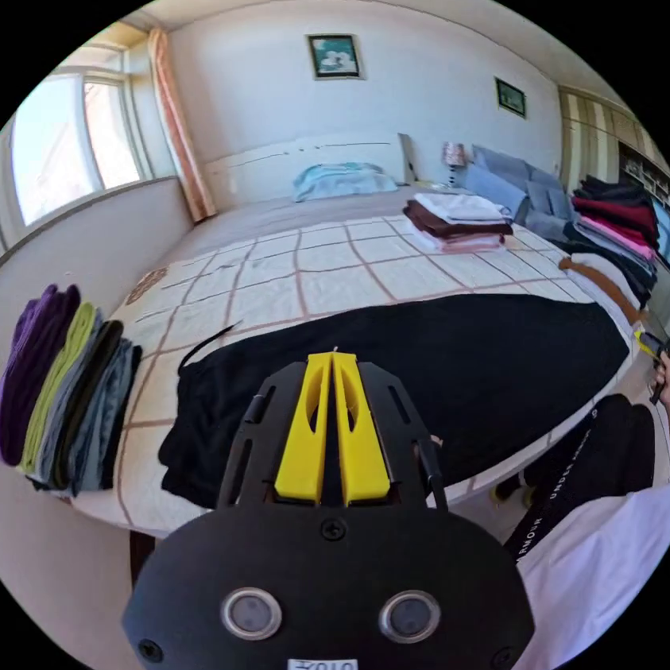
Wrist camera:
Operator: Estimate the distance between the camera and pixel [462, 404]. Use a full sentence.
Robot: The camera sees pixel [462, 404] at a depth of 0.269 m.
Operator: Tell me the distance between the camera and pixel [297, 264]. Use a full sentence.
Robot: The image puts pixel [297, 264] at a depth of 0.658 m.
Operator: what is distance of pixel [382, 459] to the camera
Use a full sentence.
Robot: Along the camera's viewing axis, pixel [382, 459] is 0.066 m out.
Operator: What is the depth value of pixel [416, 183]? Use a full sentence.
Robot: Pixel [416, 183] sits 1.838 m from the camera.
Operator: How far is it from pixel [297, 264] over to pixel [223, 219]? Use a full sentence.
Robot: The Euclidean distance from pixel [297, 264] to pixel [223, 219] measures 1.257 m.
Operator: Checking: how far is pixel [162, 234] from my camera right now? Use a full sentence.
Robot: The depth of pixel [162, 234] is 1.124 m.
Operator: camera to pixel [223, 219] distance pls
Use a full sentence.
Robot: The distance between the lens and pixel [223, 219] is 1.446 m.
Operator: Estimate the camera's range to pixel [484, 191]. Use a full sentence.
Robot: In camera coordinates, pixel [484, 191] has a depth of 1.679 m.
